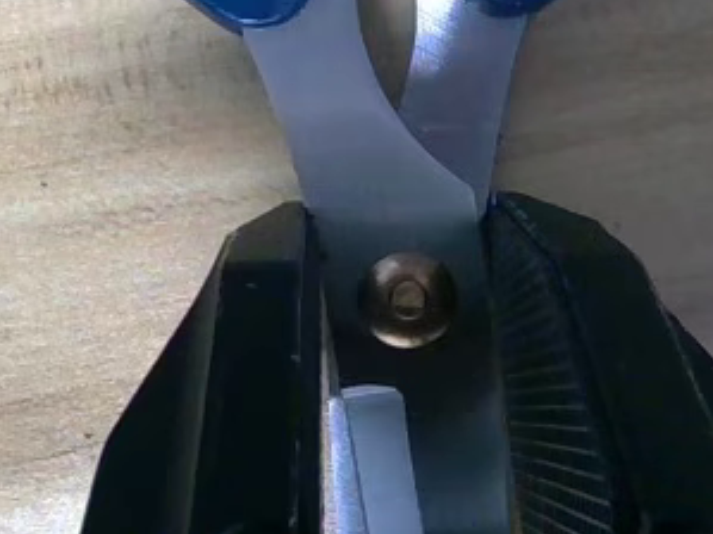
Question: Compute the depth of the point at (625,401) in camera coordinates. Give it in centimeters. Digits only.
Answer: 6.8

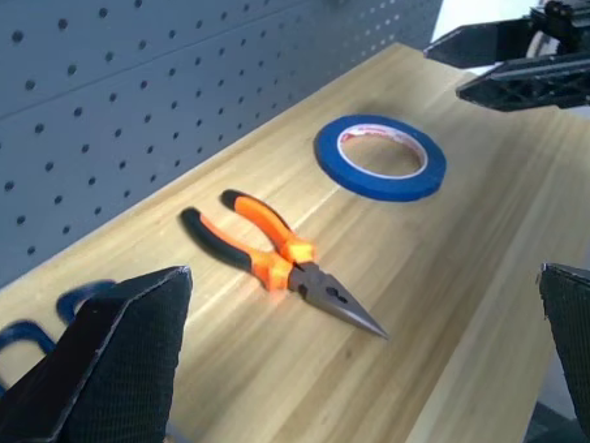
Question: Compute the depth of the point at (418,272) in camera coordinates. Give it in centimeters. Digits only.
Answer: 35.9

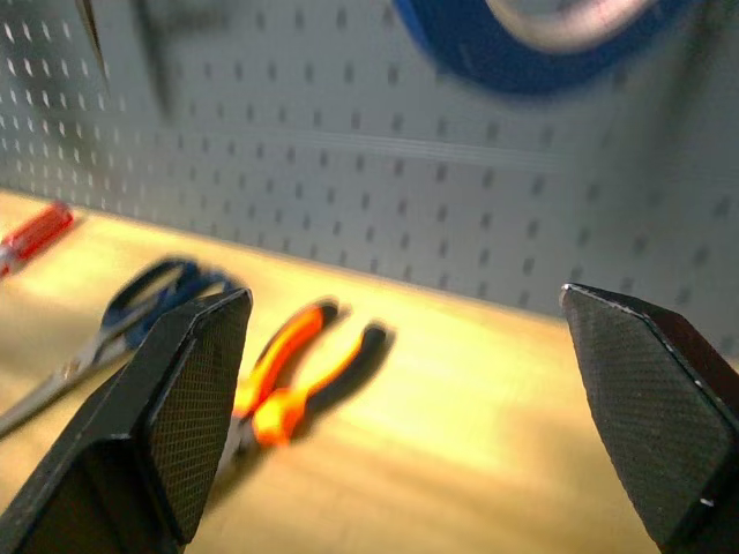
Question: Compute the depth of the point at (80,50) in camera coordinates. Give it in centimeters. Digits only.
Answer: 31.1

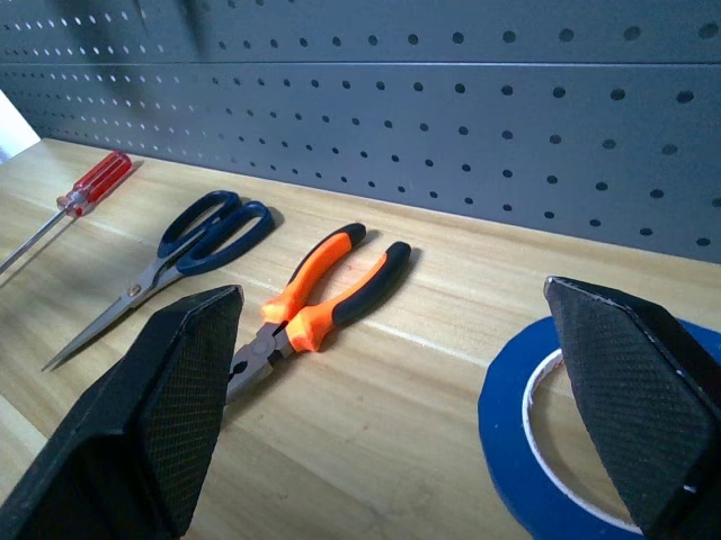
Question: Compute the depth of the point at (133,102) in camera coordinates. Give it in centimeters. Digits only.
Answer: 42.0

